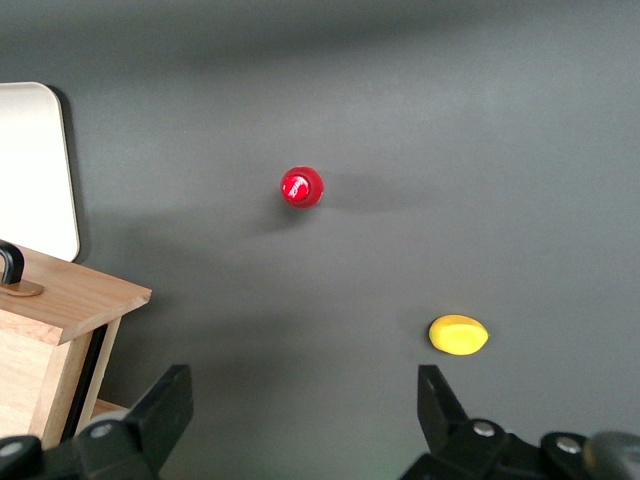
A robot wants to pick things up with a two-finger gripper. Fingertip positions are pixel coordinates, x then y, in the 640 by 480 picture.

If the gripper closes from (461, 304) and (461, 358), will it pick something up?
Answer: Yes

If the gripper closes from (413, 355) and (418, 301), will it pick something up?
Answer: No

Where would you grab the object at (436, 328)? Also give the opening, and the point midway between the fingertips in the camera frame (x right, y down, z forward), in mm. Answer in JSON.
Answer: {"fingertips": [[453, 355], [458, 309]], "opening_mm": 76, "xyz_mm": [205, 144, 599]}

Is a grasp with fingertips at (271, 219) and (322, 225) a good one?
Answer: No

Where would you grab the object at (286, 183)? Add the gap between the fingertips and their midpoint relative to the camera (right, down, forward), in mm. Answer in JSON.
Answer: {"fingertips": [[301, 155], [303, 220]], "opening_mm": 76, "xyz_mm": [-26, -61, 450]}

